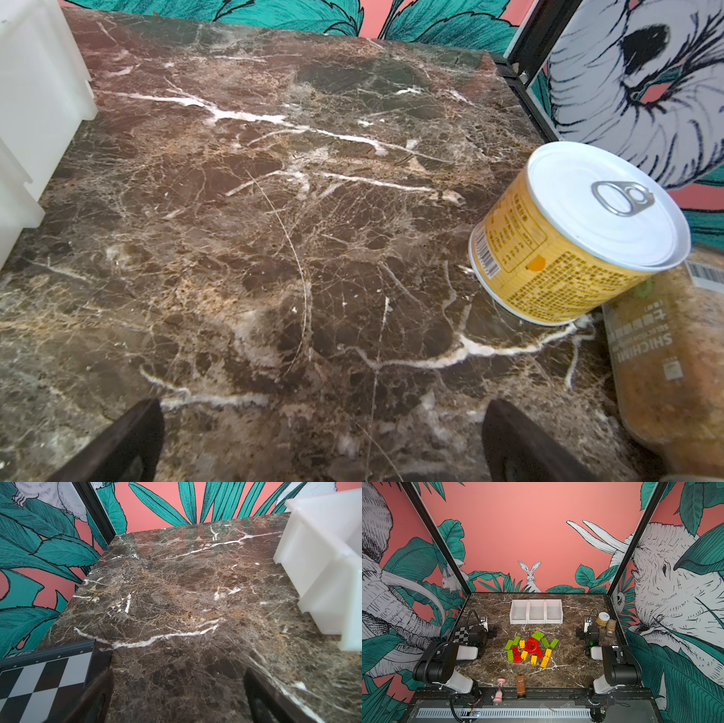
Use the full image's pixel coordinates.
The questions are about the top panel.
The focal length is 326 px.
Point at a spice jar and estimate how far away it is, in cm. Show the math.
Location: (703, 371)
Edges: (694, 247), (694, 475)
Size in pixels = 475 − 247 = 228 px
Real size ≈ 9.7 cm
Distance from the camera = focal length × real size / size in pixels = 326 × 9.7 / 228 = 13.9 cm
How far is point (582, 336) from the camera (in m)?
0.184
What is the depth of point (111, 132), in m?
0.233
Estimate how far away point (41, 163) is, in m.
0.191
